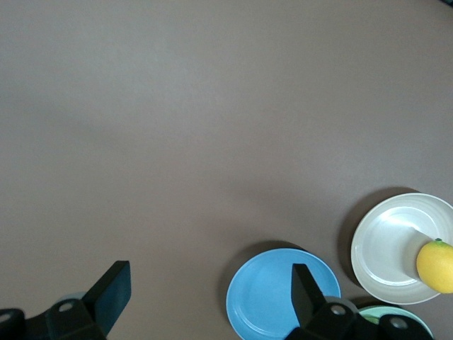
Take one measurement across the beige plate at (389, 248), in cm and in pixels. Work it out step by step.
Physical size ~ 19.3 cm
Edges: (386, 301), (416, 193)
Apparent size = sqrt((416 - 386)**2 + (301 - 193)**2) = 112 px
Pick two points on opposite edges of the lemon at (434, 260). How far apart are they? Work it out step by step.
Physical size ~ 7.6 cm
Edges: (434, 241), (434, 290)
Apparent size = 290 - 241 = 49 px
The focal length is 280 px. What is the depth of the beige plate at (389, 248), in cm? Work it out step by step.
Depth = focal length * physical size / apparent size = 280 * 19.3 / 112 = 48.2 cm
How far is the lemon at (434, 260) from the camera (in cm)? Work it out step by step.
Depth = focal length * physical size / apparent size = 280 * 7.6 / 49 = 43.4 cm
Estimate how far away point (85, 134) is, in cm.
45.0
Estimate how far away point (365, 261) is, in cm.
47.1
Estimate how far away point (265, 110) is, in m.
0.447
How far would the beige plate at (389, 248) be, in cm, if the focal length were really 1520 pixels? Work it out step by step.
Depth = focal length * physical size / apparent size = 1520 * 19.3 / 112 = 261.9 cm
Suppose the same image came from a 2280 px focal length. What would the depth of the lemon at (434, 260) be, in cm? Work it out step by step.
Depth = focal length * physical size / apparent size = 2280 * 7.6 / 49 = 353.6 cm
